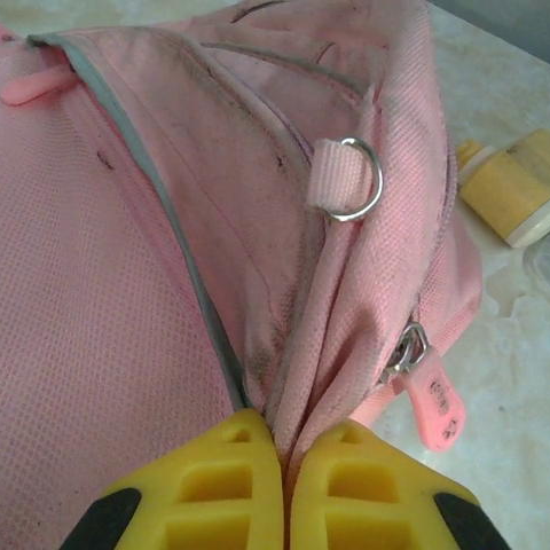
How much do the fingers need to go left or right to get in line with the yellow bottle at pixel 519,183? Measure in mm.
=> 157 right
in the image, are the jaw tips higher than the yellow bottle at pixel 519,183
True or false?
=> False.
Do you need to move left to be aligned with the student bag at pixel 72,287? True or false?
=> True.
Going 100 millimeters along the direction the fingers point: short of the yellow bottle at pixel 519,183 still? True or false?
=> True.
